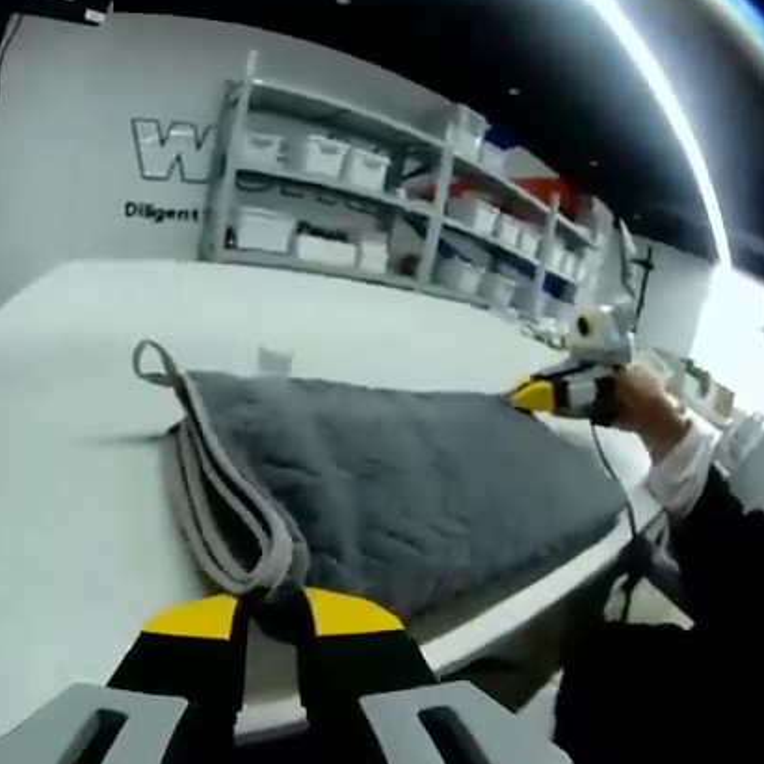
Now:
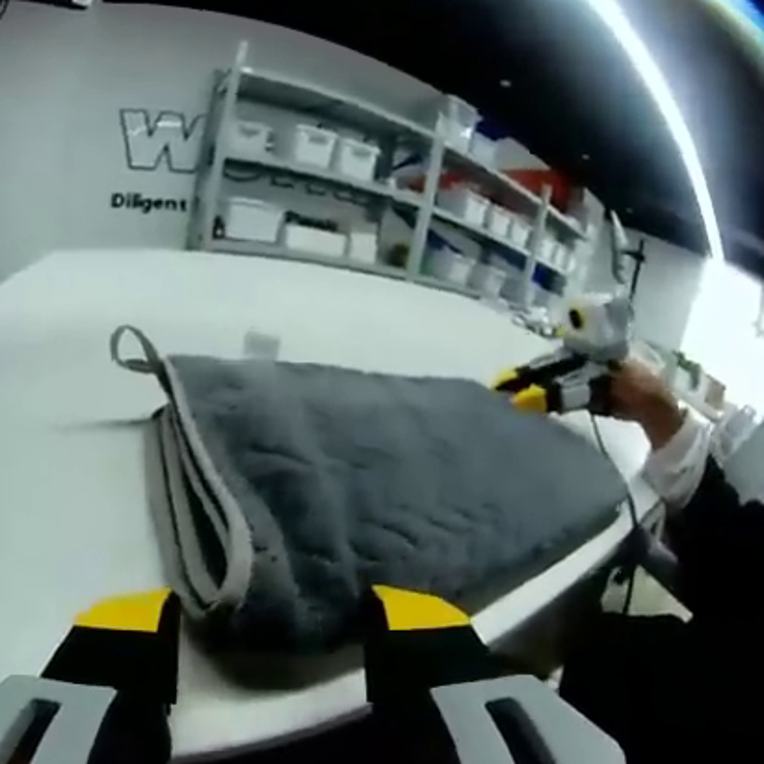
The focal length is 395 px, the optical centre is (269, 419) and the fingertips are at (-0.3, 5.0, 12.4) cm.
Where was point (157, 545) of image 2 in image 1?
[175, 555]
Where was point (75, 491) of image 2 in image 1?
[96, 503]
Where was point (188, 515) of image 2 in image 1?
[213, 525]
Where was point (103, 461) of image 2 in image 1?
[121, 475]
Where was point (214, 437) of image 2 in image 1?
[235, 450]
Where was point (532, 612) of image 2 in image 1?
[530, 617]
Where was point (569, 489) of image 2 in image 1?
[568, 498]
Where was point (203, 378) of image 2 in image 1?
[221, 393]
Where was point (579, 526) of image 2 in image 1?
[577, 535]
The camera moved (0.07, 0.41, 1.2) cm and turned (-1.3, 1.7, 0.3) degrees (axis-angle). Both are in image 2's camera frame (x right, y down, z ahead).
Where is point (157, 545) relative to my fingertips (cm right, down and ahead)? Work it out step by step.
Match in image 1: (175, 555)
Lens distortion: small
With the camera's turn undone = (175, 555) rotated by (1.3, -1.7, -0.3) degrees = (164, 547)
Disparity in x = 164 - 157 = 7 px, too small to triangulate
Depth ≈ 16.1 cm
Right of the camera ≈ -4.9 cm
Down from the camera ≈ 5.5 cm
From the fingertips = (right, down, depth) - fingertips = (-4.9, 5.5, 16.1) - (-0.3, 5.0, 12.4) = (-4.6, 0.5, 3.7) cm
Would the fingertips close on that exact spot? no
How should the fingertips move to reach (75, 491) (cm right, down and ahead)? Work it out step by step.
Match in image 1: (96, 503)
Lens distortion: too large to triangulate
Depth ≈ 17.9 cm
Right of the camera ≈ -9.8 cm
Down from the camera ≈ 3.6 cm
From the fingertips = (right, down, depth) - fingertips = (-9.8, 3.6, 17.9) - (-0.3, 5.0, 12.4) = (-9.5, -1.4, 5.5) cm
Would the fingertips close on that exact spot? no
